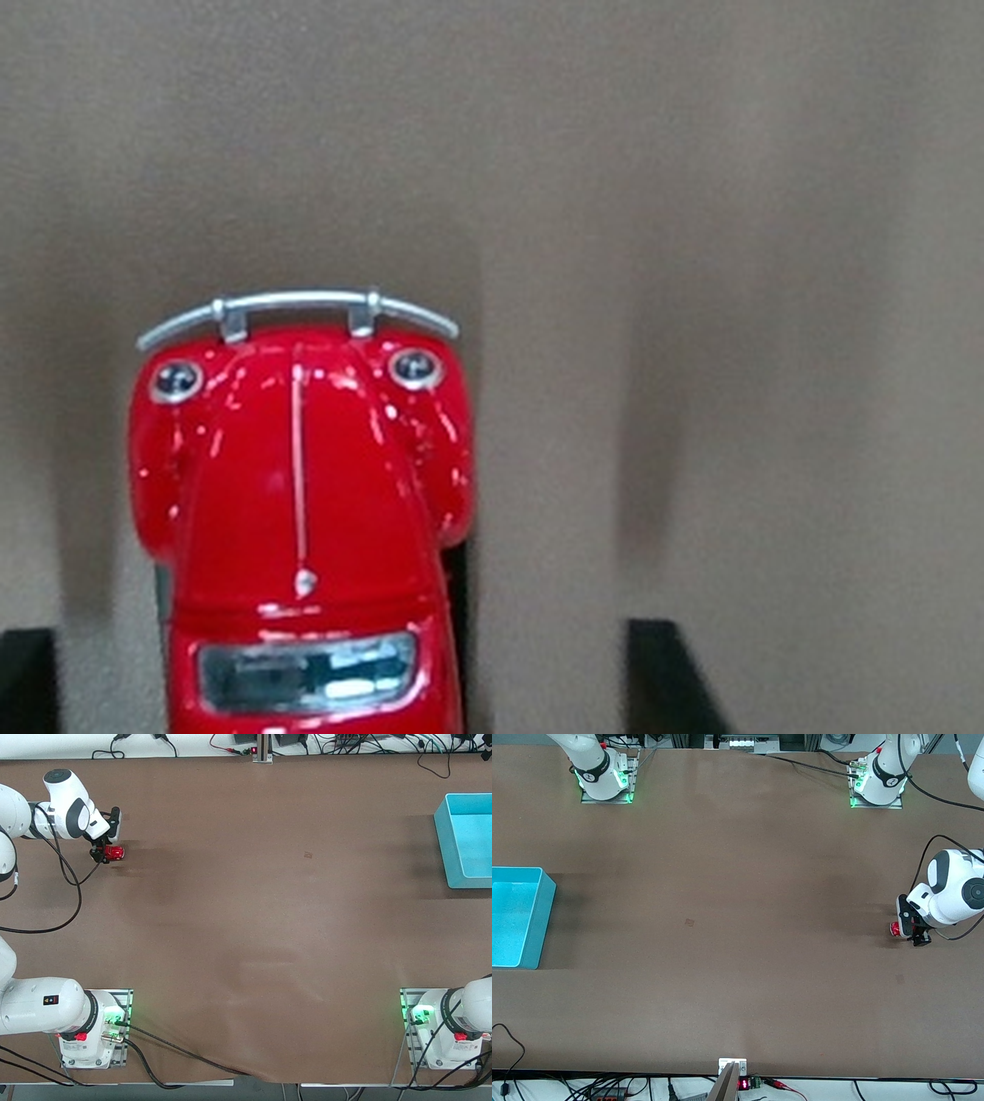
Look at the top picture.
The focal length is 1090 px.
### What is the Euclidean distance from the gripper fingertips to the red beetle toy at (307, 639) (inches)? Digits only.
1.7

